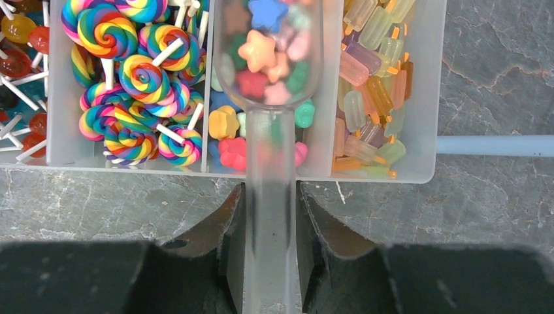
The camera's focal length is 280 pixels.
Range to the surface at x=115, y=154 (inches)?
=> 6
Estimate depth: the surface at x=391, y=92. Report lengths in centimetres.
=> 20
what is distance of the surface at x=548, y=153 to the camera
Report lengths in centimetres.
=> 16
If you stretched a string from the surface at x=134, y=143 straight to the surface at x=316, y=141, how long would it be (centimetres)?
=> 11
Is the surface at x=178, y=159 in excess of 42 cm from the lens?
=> no
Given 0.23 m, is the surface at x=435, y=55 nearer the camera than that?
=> yes
